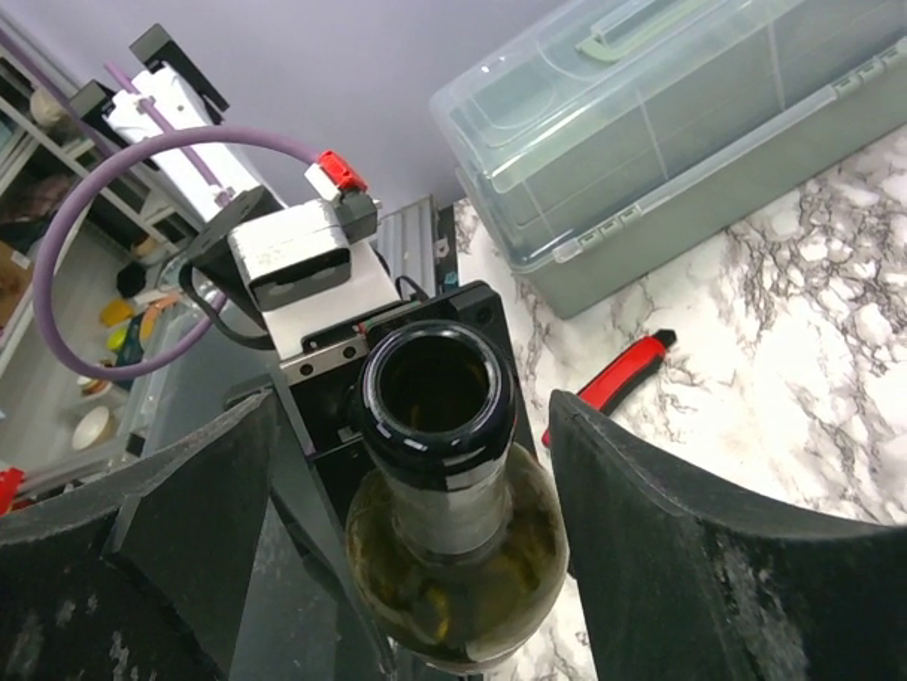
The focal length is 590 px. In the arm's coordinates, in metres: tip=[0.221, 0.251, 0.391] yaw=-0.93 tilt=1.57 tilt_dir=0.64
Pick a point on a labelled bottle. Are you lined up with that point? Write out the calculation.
Labelled bottle: at (457, 550)
Going straight down, the gripper lands at: (672, 663)
Gap right in the picture ≈ -0.001 m
Gap up in the picture ≈ -0.029 m, ignoring height (the point only appears above the landing spot because of the viewpoint)
Picture right, in the arm's axes = (cos(yaw), sin(yaw)) = (cos(-0.93), sin(-0.93)) = (0.598, -0.802)
Picture up, in the arm's axes = (-sin(yaw), cos(yaw)) = (0.802, 0.598)
Move = gap right × picture right + gap up × picture up = -0.001 × (0.598, -0.802) + (-0.029) × (0.802, 0.598) = (-0.024, -0.017) m
Target = tip + move = (0.221, 0.251) + (-0.024, -0.017) = (0.197, 0.234) m
Distance to move = √((-0.024)² + (-0.017)²) = 0.029 m
Lined up (within 0.02 m)? 0.029 ≥ 0.02, so no
